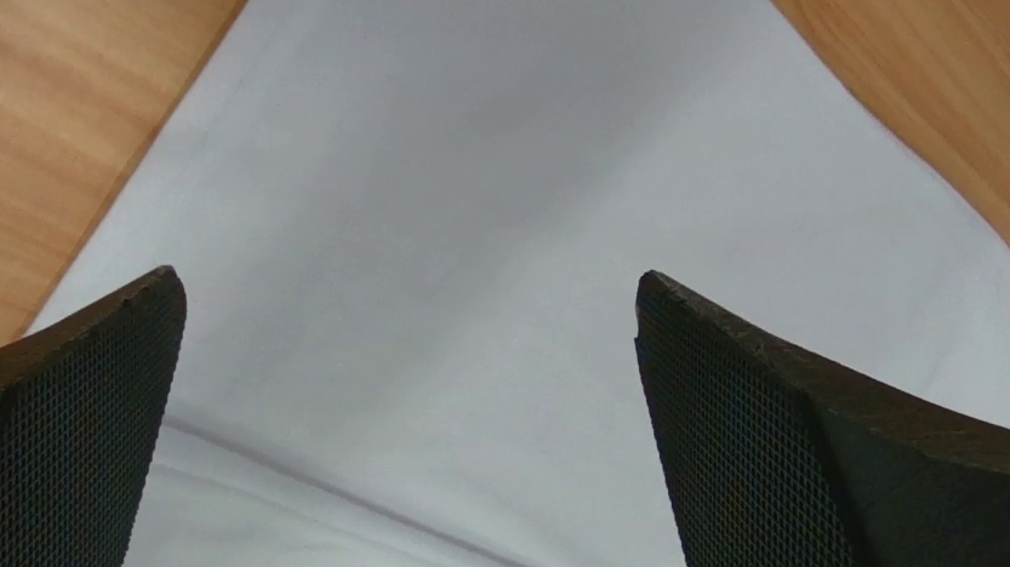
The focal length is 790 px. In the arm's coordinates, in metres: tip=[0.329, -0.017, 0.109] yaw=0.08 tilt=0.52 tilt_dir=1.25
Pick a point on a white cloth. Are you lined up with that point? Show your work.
White cloth: at (512, 114)
Going straight down, the gripper lands at: (340, 124)
Error right in the picture ≈ 0.054 m
Error up in the picture ≈ 0.000 m
Picture right, in the arm's axes = (cos(yaw), sin(yaw)) = (cos(0.08), sin(0.08)) = (0.997, 0.080)
Picture up, in the arm's axes = (-sin(yaw), cos(yaw)) = (-0.080, 0.997)
Move = error right · picture right + error up · picture up = 0.054 · (0.997, 0.080) + 0.000 · (-0.080, 0.997) = (0.054, 0.004) m
Goal = tip + move = (0.329, -0.017) + (0.054, 0.004) = (0.383, -0.013) m
Distance to move = √(0.054² + 0.004²) = 0.054 m
Lined up (within 0.02 m)? 0.054 ≥ 0.02, so no
